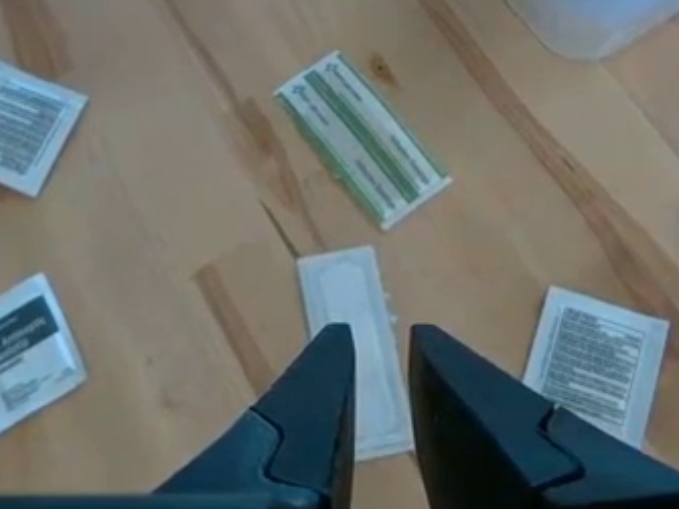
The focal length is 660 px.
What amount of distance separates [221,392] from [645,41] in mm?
260

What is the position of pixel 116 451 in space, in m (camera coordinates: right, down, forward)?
(-0.095, 0.084, 0.279)

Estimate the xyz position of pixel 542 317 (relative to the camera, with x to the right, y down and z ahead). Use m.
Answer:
(0.087, 0.027, 0.284)

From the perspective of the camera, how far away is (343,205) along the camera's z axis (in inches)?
11.95

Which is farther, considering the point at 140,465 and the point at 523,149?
the point at 523,149

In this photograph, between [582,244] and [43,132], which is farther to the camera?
[43,132]

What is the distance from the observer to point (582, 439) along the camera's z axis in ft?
0.226

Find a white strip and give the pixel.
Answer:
(365, 325)

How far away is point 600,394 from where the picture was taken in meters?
0.273

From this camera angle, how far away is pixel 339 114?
1.029 feet

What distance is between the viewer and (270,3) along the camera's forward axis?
336mm

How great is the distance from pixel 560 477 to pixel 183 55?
31.1 centimetres

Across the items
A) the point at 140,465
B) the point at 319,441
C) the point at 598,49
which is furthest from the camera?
the point at 598,49

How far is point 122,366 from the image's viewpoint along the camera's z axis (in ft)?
0.949

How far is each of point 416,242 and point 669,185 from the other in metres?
0.118

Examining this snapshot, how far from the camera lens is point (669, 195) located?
29.7cm

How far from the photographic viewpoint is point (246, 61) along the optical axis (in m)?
0.327

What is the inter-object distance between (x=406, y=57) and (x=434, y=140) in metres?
0.047
